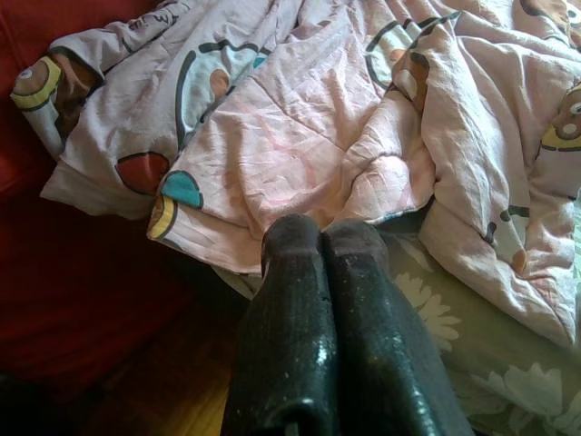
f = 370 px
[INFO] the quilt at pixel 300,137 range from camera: 43.9 centimetres
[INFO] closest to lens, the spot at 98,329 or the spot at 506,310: the spot at 506,310
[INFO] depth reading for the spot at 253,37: 47.6 centimetres
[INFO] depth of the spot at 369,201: 31.6 centimetres
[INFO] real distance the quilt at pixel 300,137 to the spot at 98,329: 55.0 centimetres
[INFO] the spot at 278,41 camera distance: 49.4 centimetres
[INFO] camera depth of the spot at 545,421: 36.6 centimetres
